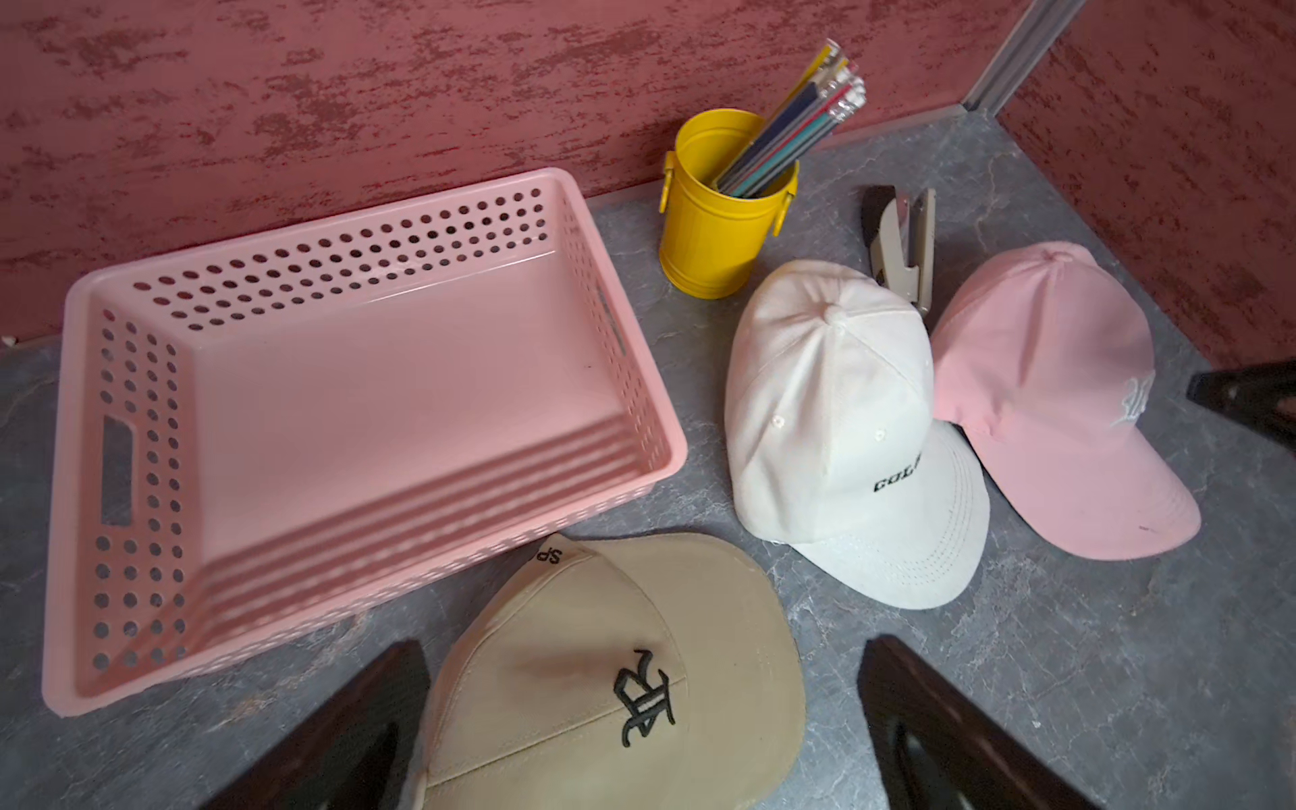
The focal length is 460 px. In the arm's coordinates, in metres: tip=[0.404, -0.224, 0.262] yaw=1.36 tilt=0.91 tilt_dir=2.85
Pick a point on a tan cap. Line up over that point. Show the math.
Tan cap: at (596, 665)
Spot straight below the gripper: (611, 640)
Offset right in the picture ≈ -0.009 m
Offset up in the picture ≈ -0.011 m
Picture right, in the arm's axes = (cos(yaw), sin(yaw)) = (cos(1.36), sin(1.36)) = (0.209, 0.978)
Picture up, in the arm's axes = (-sin(yaw), cos(yaw)) = (-0.978, 0.209)
Move = offset right * picture right + offset up * picture up = -0.009 * (0.209, 0.978) + (-0.011) * (-0.978, 0.209) = (0.009, -0.011) m
Target = tip + move = (0.404, -0.224) + (0.009, -0.011) = (0.413, -0.235) m
Distance to move = sqrt(0.009^2 + (-0.011)^2) = 0.014 m
Lined up to begin with (within 0.02 m)? 0.014 < 0.02, so yes
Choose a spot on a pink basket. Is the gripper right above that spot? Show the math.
Pink basket: at (651, 436)
Spot straight below the gripper: (611, 640)
Offset right in the picture ≈ 0.026 m
Offset up in the picture ≈ 0.124 m
Picture right, in the arm's axes = (cos(yaw), sin(yaw)) = (cos(1.36), sin(1.36)) = (0.209, 0.978)
Picture up, in the arm's axes = (-sin(yaw), cos(yaw)) = (-0.978, 0.209)
Move = offset right * picture right + offset up * picture up = 0.026 * (0.209, 0.978) + 0.124 * (-0.978, 0.209) = (-0.116, 0.051) m
Target = tip + move = (0.404, -0.224) + (-0.116, 0.051) = (0.288, -0.173) m
Distance to move = sqrt((-0.116)^2 + 0.051^2) = 0.127 m
Lined up (within 0.02 m)? 0.127 >= 0.02, so no
